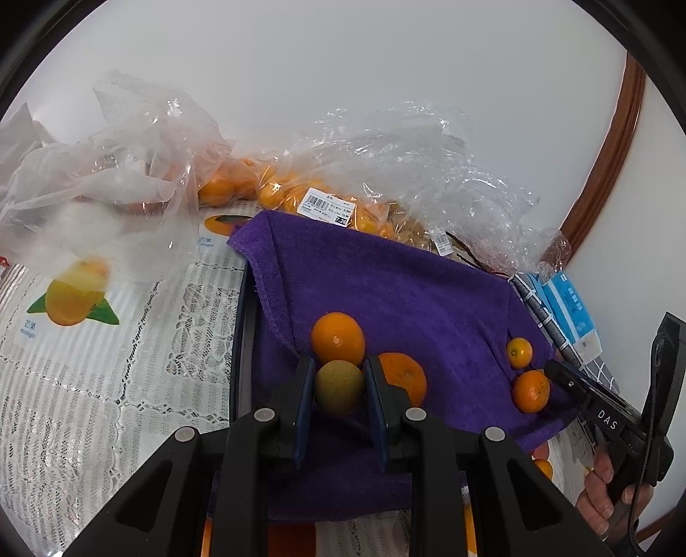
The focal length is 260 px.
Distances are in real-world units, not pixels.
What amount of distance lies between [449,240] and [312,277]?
22.1 centimetres

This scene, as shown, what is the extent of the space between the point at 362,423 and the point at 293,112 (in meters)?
0.349

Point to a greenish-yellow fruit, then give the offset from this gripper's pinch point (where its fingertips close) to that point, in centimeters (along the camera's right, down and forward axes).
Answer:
[340, 387], offset (0.1, 0.4, -2.2)

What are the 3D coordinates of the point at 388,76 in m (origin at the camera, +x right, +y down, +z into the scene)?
(0.068, -0.300, 0.259)

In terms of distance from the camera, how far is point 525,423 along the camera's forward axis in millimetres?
177

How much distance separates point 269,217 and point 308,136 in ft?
0.563

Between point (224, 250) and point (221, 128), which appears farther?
point (221, 128)

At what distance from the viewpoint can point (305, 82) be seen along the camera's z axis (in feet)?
0.824

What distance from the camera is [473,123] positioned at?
1.034ft

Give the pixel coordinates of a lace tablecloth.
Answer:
[107, 364]

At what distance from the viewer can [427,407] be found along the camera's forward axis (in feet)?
0.535

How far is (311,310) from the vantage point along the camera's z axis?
0.189 meters

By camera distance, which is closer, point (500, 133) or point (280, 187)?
point (280, 187)

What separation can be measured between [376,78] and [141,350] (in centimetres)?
39.1

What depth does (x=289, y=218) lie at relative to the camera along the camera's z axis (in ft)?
0.685

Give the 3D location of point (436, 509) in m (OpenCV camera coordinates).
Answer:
(0.022, 0.047, 0.041)

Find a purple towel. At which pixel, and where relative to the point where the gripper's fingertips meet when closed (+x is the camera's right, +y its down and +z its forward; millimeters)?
(386, 291), offset (44, -40, 109)

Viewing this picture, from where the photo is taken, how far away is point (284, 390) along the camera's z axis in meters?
0.093

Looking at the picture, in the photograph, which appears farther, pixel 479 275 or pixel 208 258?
pixel 479 275

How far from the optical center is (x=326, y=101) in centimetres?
27.5
